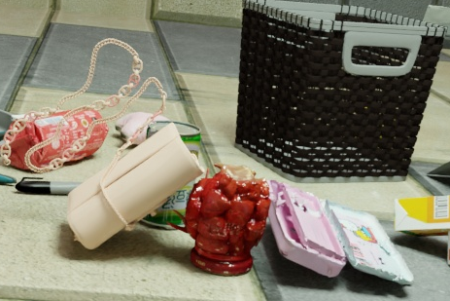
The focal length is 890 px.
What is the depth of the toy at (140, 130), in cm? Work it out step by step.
Edges: (128, 144), (166, 117)
Actual span ≈ 7.5 cm
Span in pixels = √((166 - 128)² + (144 - 117)²) = 47 px
Depth = focal length · actual span / span in pixels = 890 · 7.5 / 47 = 142.0 cm
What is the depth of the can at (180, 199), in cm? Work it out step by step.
Edges: (175, 121), (169, 229)
Actual span ≈ 13.2 cm
Span in pixels = √((175 - 169)² + (229 - 121)²) = 108 px
Depth = focal length · actual span / span in pixels = 890 · 13.2 / 108 = 108.8 cm
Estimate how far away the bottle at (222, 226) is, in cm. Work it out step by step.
Edges: (227, 164), (227, 275)
Actual span ≈ 12.2 cm
Span in pixels = 275 - 164 = 111 px
Depth = focal length · actual span / span in pixels = 890 · 12.2 / 111 = 97.8 cm
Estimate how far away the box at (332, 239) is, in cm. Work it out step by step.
Edges: (270, 222), (412, 275)
Actual span ≈ 17.5 cm
Span in pixels = √((412 - 270)² + (275 - 222)²) = 152 px
Depth = focal length · actual span / span in pixels = 890 · 17.5 / 152 = 102.5 cm
